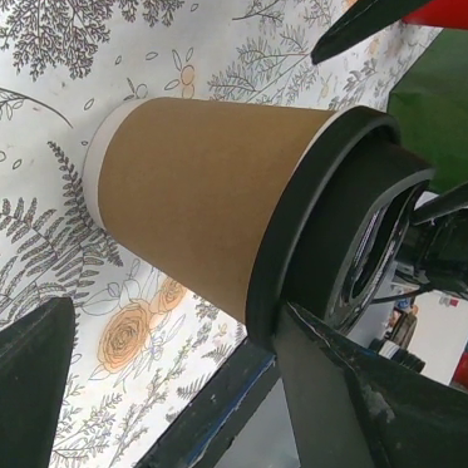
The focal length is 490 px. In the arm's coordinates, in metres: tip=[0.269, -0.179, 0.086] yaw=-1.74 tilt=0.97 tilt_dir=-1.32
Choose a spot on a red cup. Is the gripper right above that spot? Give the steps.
Red cup: at (459, 8)
Spot straight below the gripper: (26, 242)
Error right in the picture ≈ 0.391 m
Error up in the picture ≈ 0.063 m
Picture right, in the arm's axes = (cos(yaw), sin(yaw)) = (cos(-1.74), sin(-1.74)) = (-0.168, -0.986)
Picture up, in the arm's axes = (-sin(yaw), cos(yaw)) = (0.986, -0.168)
Move = error right × picture right + error up × picture up = 0.391 × (-0.168, -0.986) + 0.063 × (0.986, -0.168) = (-0.004, -0.396) m
New position = tip + move = (0.269, -0.179) + (-0.004, -0.396) = (0.265, -0.575) m
Distance to move = √((-0.004)² + (-0.396)²) = 0.396 m
Lined up (within 0.02 m)? 0.396 ≥ 0.02, so no
